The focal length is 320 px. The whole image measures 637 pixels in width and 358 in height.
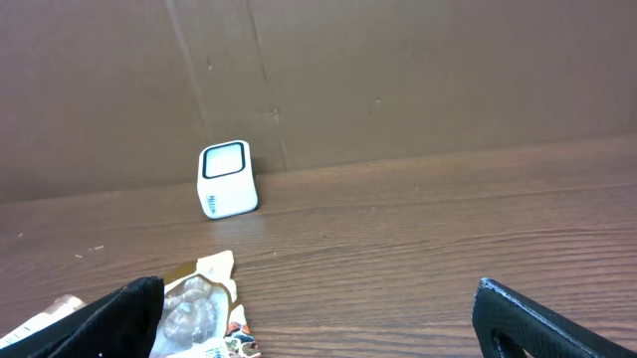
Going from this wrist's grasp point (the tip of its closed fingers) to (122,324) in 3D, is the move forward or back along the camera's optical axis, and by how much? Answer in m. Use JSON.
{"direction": "back", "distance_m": 0.018}

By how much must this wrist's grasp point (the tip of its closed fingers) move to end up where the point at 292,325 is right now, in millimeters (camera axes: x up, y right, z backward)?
(-110, -23, -220)

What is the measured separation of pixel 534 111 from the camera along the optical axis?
56.2 centimetres

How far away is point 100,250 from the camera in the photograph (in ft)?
1.667

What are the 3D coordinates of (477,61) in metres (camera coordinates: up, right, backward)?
(0.197, 0.272, -0.540)

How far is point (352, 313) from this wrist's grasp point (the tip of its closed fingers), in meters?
0.243

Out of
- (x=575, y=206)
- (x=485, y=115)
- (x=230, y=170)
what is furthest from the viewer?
(x=485, y=115)

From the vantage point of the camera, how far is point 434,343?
0.272 m

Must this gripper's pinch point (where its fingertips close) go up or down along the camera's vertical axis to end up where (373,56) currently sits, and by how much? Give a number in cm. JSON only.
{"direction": "up", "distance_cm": 24.6}

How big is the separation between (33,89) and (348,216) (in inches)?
27.97

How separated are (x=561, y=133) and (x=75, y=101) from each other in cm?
95.1

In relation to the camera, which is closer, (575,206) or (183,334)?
(183,334)

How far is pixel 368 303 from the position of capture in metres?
0.322

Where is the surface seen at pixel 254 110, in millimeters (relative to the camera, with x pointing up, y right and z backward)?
(130, -119, -628)

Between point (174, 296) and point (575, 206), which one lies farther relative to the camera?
point (575, 206)

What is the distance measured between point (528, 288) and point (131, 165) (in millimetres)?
750

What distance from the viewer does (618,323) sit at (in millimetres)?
260

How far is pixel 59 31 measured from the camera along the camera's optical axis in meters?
0.607

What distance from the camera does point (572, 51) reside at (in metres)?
0.515

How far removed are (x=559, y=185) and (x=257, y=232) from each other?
0.436 metres

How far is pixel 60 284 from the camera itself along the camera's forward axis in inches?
17.47

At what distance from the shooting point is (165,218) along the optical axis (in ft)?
1.864

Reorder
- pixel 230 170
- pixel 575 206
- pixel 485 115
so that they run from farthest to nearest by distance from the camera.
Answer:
pixel 485 115, pixel 230 170, pixel 575 206

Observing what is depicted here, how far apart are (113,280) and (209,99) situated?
1.176ft

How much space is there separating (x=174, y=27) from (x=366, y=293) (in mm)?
554

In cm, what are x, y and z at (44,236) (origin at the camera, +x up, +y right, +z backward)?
(-10.7, -49.9, -58.7)

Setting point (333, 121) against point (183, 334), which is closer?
point (183, 334)
